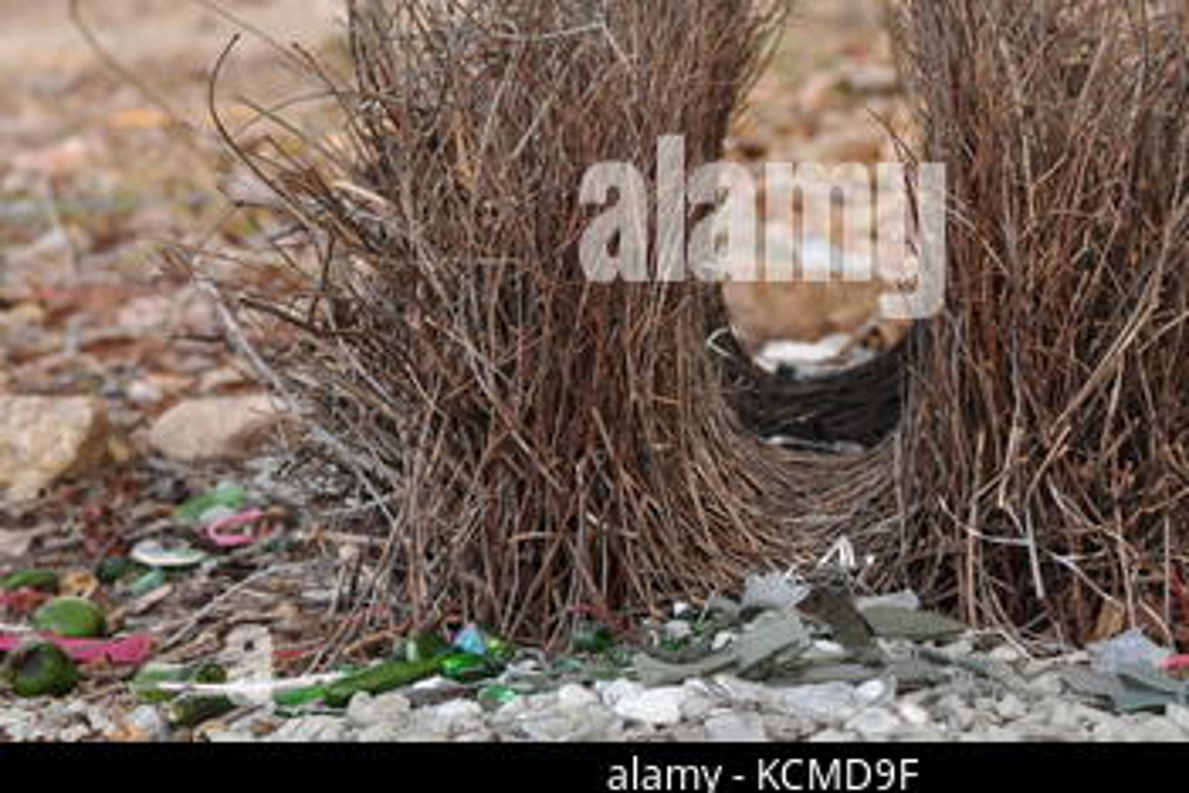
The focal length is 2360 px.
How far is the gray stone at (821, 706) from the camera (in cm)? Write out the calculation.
Endpoints: (775, 698), (854, 694)
True span ≈ 7.5 cm
Span in pixels = √((854 − 775)² + (698 − 694)²) = 79 px
Distance = focal length × true span / span in pixels = 2360 × 7.5 / 79 = 224.1 cm
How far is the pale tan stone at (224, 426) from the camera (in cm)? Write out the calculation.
Endpoints: (147, 432), (281, 419)
True span ≈ 19.9 cm
Span in pixels = √((281 − 147)² + (432 − 419)²) = 135 px
Distance = focal length × true span / span in pixels = 2360 × 19.9 / 135 = 347.9 cm
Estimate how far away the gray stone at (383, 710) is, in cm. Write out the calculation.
Endpoints: (346, 716), (411, 707)
True span ≈ 6.3 cm
Span in pixels = √((411 − 346)² + (716 − 707)²) = 66 px
Distance = focal length × true span / span in pixels = 2360 × 6.3 / 66 = 225.3 cm
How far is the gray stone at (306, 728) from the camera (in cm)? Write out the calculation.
Endpoints: (266, 736), (347, 734)
True span ≈ 7.7 cm
Span in pixels = √((347 − 266)² + (736 − 734)²) = 81 px
Distance = focal length × true span / span in pixels = 2360 × 7.7 / 81 = 224.3 cm
